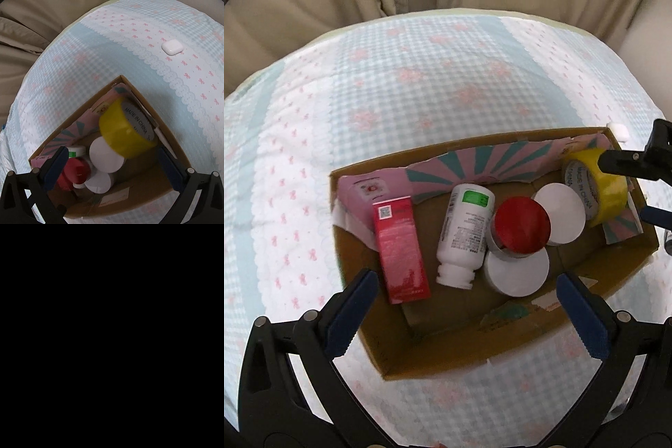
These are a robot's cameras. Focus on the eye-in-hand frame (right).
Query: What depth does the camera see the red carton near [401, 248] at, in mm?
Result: About 194 millimeters
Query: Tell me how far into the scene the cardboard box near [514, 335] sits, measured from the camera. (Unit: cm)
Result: About 14.2 centimeters
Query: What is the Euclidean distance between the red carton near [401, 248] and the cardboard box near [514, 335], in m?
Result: About 0.123 meters
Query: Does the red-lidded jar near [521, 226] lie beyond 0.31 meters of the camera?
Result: Nope
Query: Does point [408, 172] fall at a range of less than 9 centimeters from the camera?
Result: Nope
